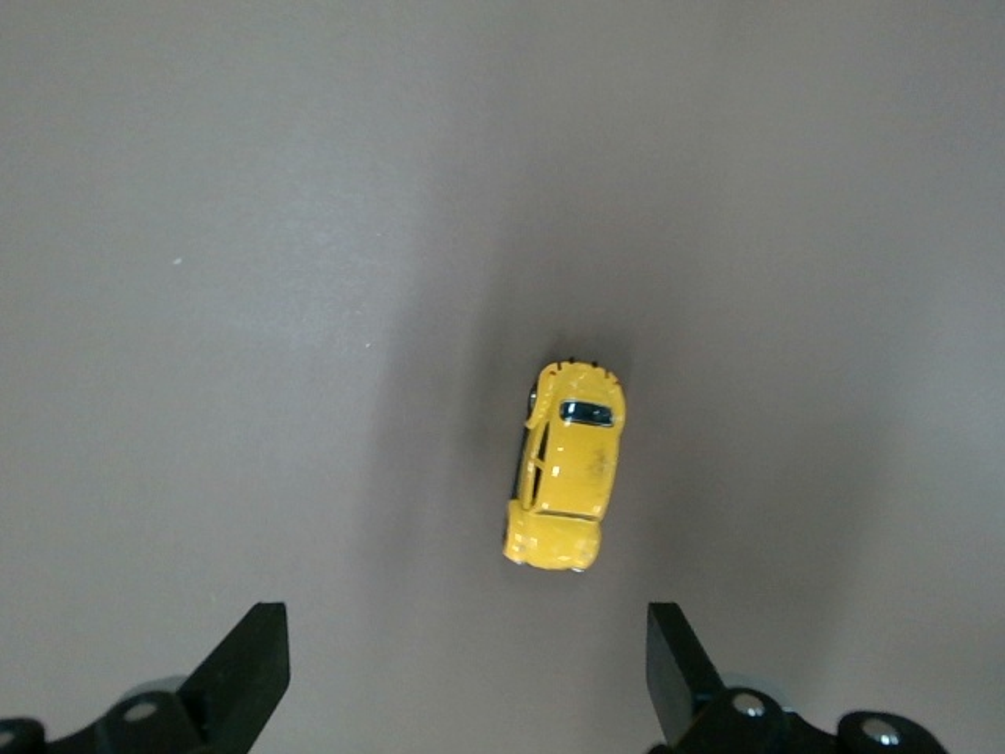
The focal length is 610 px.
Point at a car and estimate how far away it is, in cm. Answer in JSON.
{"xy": [564, 467], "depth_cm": 28.0}
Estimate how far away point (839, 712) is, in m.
0.361
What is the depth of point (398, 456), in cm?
30.5
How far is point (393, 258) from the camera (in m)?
0.291
